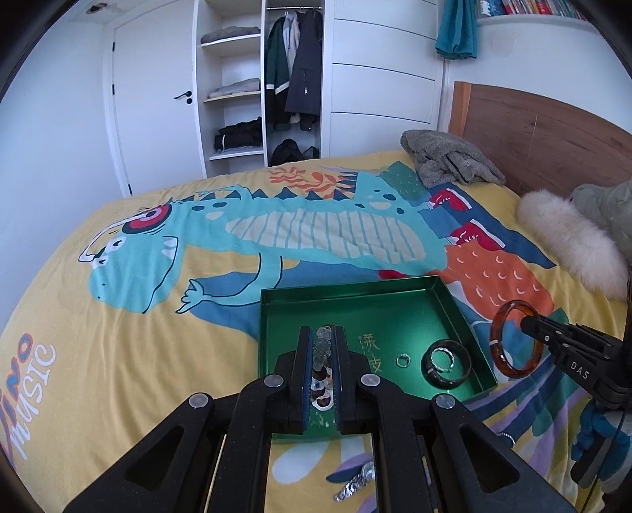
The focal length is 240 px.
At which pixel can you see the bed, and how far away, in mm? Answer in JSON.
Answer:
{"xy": [130, 355], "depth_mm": 274}

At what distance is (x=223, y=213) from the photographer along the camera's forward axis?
2.014 feet

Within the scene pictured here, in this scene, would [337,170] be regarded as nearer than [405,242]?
No

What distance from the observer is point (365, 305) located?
0.38 metres

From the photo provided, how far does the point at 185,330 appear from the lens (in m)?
0.33

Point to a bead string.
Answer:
(320, 355)

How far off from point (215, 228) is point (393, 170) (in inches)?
26.78

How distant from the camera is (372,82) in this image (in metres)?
1.04

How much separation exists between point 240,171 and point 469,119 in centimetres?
145.3

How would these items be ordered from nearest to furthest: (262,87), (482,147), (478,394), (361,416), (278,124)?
(361,416)
(478,394)
(482,147)
(262,87)
(278,124)

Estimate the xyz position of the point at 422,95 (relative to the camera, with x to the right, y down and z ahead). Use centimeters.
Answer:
(60.7, -103.8, 108.7)

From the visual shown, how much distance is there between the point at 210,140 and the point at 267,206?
1036mm

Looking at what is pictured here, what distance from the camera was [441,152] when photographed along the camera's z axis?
2.025 ft

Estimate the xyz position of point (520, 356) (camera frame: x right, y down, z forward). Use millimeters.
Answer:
(313, 138, 269)

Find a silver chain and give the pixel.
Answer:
(355, 482)

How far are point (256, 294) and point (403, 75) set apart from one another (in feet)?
4.69

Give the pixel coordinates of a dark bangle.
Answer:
(446, 365)

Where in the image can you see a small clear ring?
[402, 360]

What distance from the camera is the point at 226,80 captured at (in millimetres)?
1307

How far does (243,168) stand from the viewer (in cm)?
149.8

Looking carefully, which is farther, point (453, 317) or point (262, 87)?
point (262, 87)

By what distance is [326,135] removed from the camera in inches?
48.41
